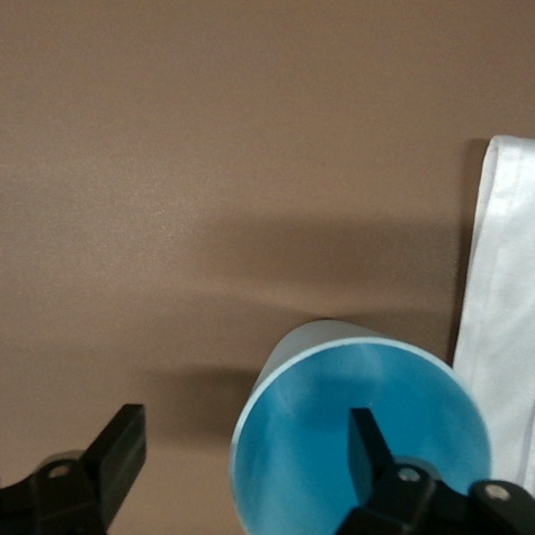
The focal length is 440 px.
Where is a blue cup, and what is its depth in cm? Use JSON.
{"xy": [331, 366], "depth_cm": 20.5}
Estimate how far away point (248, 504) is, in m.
0.129
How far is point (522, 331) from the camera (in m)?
0.202
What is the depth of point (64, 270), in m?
0.201
